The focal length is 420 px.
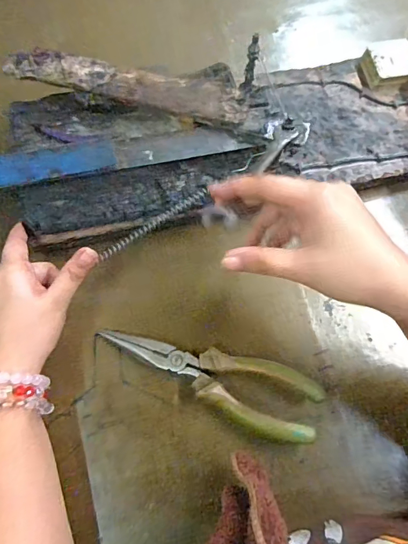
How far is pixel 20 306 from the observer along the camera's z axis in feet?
1.018

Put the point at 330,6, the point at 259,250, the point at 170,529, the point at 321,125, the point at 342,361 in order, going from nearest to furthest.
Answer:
the point at 259,250
the point at 170,529
the point at 342,361
the point at 321,125
the point at 330,6

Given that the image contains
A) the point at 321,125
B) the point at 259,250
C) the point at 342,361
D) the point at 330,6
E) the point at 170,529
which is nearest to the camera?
the point at 259,250

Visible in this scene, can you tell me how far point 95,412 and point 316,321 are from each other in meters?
0.212

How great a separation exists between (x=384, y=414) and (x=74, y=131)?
1.248 feet

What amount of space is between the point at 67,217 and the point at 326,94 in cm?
29.2

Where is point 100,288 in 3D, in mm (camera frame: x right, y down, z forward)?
(-96, 16, 389)

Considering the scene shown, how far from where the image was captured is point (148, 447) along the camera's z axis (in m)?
0.354

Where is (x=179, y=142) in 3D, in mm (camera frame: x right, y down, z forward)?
(-22, -117, 383)

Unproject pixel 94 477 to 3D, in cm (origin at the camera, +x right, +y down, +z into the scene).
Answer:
(-8.9, 16.7, 34.4)

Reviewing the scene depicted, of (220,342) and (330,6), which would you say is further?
(330,6)

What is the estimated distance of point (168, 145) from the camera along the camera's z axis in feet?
1.251

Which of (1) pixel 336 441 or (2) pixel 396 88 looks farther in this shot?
(2) pixel 396 88

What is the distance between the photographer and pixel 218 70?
0.412 meters

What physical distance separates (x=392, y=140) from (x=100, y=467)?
41.3 cm

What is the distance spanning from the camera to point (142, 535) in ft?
1.085

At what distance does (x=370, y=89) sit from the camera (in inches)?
17.44

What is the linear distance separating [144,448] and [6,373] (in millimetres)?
130

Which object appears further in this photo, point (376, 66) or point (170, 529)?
point (376, 66)

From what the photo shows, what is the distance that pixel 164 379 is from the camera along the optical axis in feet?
1.207

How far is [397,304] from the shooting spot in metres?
0.260

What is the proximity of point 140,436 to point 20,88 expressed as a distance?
0.384 meters

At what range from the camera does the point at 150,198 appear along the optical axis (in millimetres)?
386
